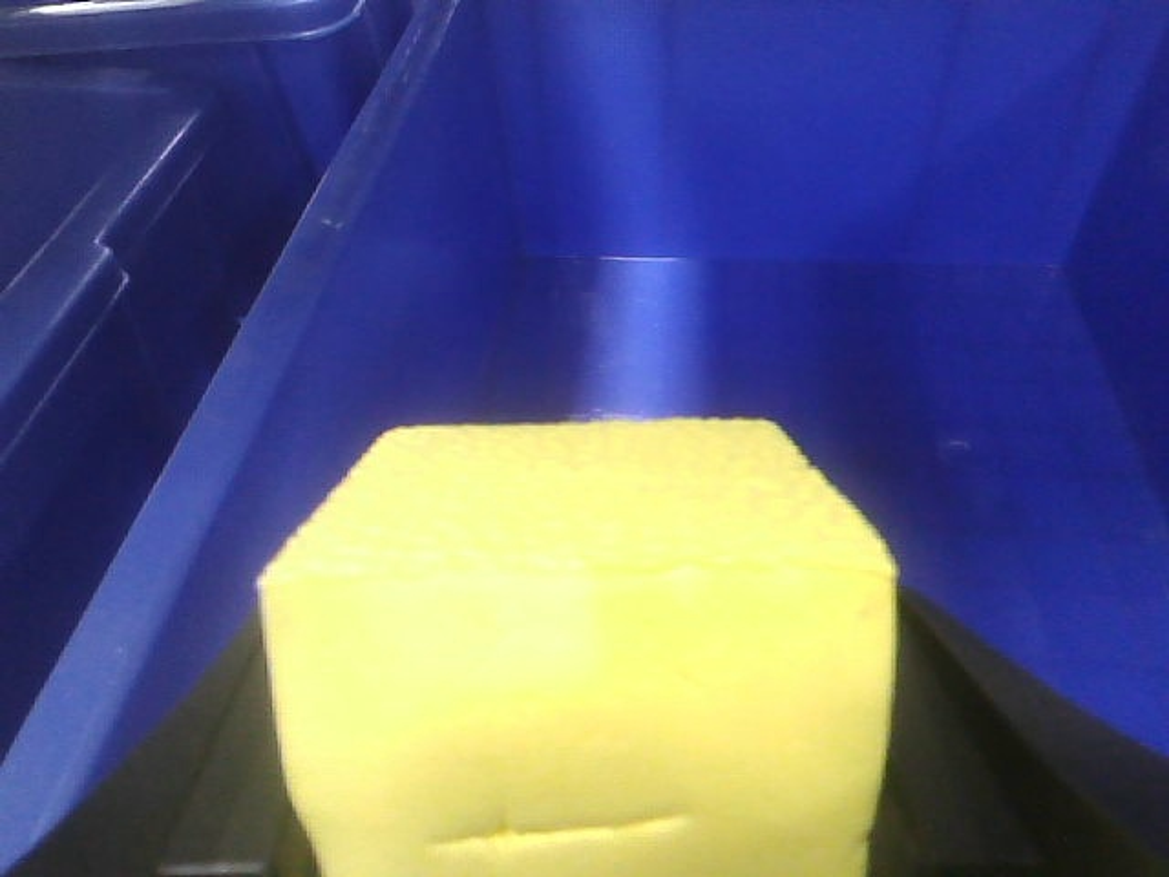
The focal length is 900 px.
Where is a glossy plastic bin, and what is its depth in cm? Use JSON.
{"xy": [866, 223], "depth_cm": 50.8}
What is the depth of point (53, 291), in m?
0.277
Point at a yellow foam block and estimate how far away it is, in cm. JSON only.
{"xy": [574, 649], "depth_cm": 7.5}
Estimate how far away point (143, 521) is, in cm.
20.6
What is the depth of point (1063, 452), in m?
0.422
